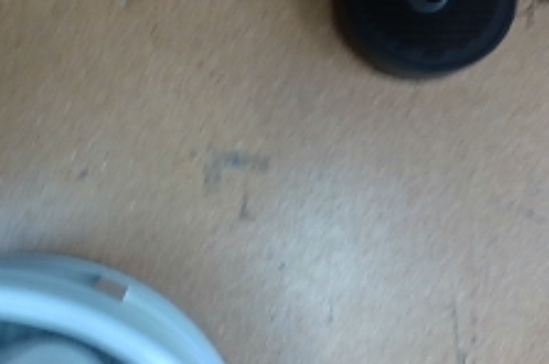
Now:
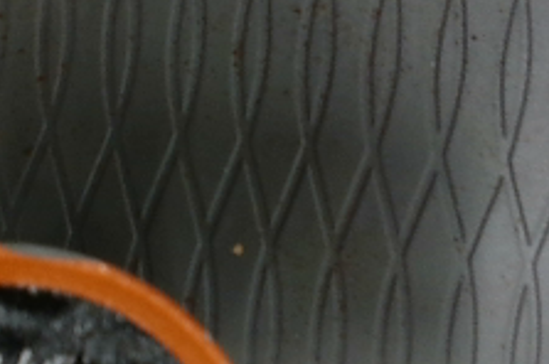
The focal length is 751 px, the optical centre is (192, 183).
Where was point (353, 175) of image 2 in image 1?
out of view
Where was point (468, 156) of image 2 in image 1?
out of view
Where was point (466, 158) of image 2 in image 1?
out of view
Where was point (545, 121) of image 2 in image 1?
out of view
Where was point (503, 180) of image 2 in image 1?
out of view
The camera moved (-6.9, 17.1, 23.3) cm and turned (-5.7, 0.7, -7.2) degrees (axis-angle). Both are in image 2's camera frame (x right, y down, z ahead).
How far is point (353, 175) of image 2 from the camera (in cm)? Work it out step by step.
Match in image 1: out of view, so can't triangulate
Depth ≈ 11.6 cm
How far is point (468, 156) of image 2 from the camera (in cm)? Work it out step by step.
Match in image 1: out of view, so can't triangulate
Depth ≈ 11.6 cm
